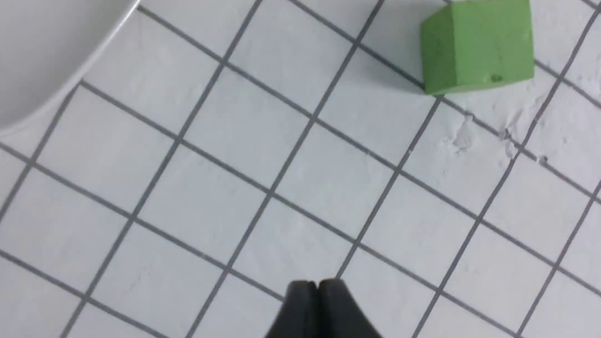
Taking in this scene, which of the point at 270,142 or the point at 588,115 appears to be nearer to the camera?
the point at 270,142

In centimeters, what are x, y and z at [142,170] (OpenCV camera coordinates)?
(-7.3, 0.1, 23.0)

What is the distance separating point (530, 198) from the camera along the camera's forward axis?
0.260 m

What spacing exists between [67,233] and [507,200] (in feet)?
0.701

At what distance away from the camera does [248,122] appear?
0.780 feet

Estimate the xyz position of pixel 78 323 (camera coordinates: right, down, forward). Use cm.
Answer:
(-10.1, 7.0, 22.6)

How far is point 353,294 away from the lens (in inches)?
9.69

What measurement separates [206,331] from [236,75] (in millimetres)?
121

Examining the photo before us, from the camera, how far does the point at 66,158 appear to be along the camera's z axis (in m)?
0.225

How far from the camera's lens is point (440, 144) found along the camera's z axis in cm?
25.2

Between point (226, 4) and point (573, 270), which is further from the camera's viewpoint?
point (573, 270)

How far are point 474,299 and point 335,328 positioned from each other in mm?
189

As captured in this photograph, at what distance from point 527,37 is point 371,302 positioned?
140 mm

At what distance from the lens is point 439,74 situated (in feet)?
0.759

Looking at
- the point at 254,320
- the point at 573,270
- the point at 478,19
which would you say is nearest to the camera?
the point at 478,19

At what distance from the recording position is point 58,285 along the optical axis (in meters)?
0.225

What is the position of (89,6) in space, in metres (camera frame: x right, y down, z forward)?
(-0.091, -0.070, 0.219)

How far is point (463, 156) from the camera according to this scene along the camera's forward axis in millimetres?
254

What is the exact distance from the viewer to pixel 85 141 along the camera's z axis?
8.91 inches

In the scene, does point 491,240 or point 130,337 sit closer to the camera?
point 130,337

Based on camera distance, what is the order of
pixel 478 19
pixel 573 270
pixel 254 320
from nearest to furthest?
pixel 478 19 → pixel 254 320 → pixel 573 270

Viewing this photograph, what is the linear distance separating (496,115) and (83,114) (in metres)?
0.199

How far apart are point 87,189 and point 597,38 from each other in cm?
26.4
